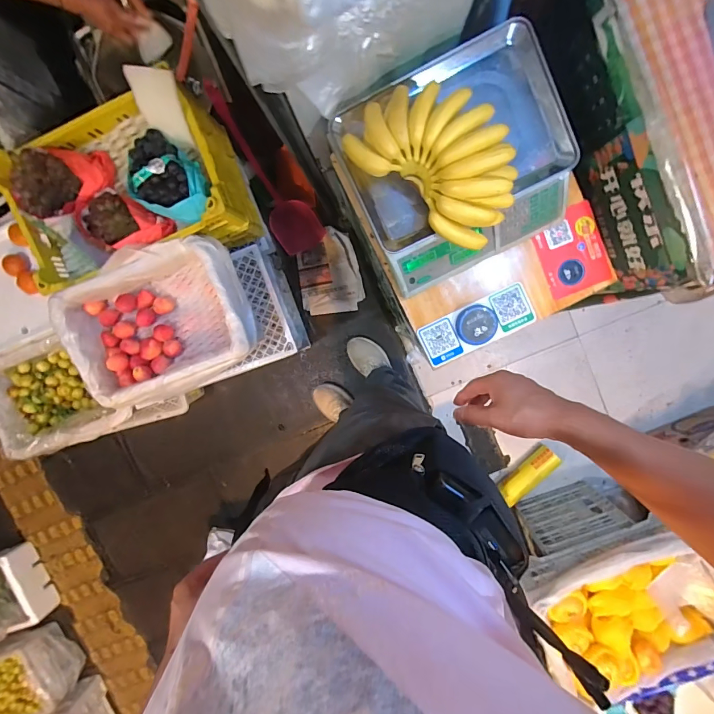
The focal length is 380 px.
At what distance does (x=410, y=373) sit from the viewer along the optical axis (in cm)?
143.6

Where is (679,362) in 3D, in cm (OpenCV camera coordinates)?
(117.0, 2.2, 139.3)

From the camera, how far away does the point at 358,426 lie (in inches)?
24.71

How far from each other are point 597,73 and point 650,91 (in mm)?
163

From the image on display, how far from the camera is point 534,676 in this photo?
0.202m

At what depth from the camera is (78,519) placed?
160.1 centimetres

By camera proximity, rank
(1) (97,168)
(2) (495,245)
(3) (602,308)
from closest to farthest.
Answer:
(2) (495,245)
(1) (97,168)
(3) (602,308)

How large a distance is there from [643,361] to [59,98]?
84.38 inches

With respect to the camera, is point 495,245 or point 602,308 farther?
point 602,308

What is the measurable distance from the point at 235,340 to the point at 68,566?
1624mm

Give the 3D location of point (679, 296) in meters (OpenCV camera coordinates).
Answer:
(0.552, -0.104, 0.658)

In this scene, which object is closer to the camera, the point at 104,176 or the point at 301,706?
the point at 301,706

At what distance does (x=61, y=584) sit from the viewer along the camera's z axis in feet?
5.510

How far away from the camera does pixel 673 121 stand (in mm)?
568

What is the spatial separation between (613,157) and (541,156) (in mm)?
221

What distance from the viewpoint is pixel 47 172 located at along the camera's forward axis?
30.30 inches

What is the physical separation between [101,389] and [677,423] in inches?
68.89

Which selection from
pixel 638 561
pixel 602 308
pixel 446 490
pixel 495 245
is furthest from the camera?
pixel 602 308

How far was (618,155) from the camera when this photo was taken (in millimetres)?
711

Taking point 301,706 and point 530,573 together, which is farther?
point 530,573

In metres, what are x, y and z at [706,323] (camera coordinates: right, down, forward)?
(1.248, -0.119, 1.372)

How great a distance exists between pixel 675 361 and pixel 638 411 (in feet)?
0.727

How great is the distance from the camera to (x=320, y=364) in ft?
4.671
